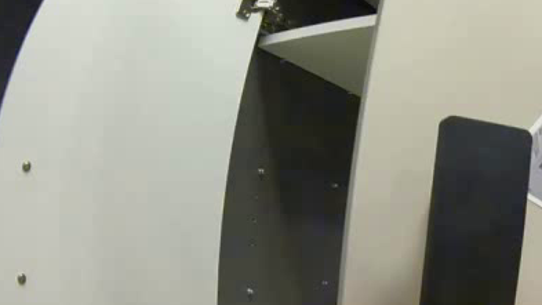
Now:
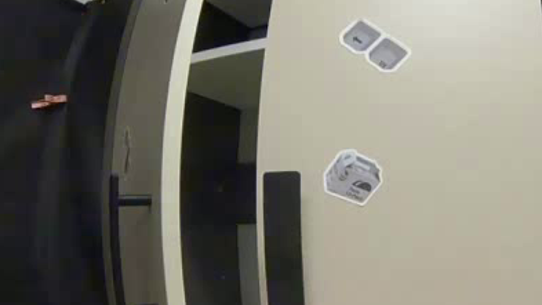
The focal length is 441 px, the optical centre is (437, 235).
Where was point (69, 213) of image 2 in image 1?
hidden
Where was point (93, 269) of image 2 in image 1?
hidden
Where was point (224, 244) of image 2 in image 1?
[328, 246]
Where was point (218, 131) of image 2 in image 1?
[339, 118]
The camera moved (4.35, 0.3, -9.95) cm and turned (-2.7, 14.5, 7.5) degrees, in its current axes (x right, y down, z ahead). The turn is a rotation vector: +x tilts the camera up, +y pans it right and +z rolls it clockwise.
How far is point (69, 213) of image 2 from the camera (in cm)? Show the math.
Match in image 1: hidden, so can't triangulate
Depth by eye ≈ 70.4 cm
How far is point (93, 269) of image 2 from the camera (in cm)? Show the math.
Match in image 1: hidden, so can't triangulate
Depth by eye ≈ 74.4 cm
